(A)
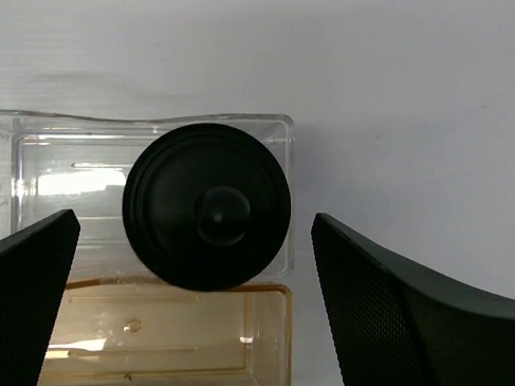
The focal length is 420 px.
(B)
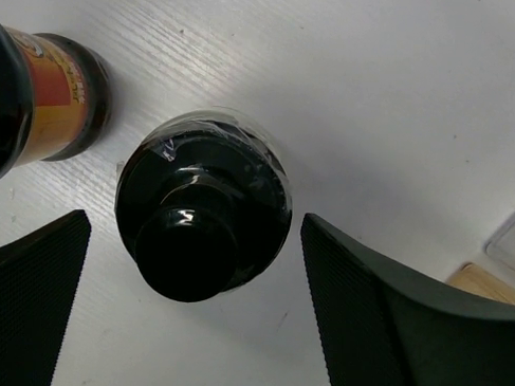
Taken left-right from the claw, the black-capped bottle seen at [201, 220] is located 0.4 cm to the right.
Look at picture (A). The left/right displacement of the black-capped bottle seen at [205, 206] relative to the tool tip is 0.5 cm to the right.
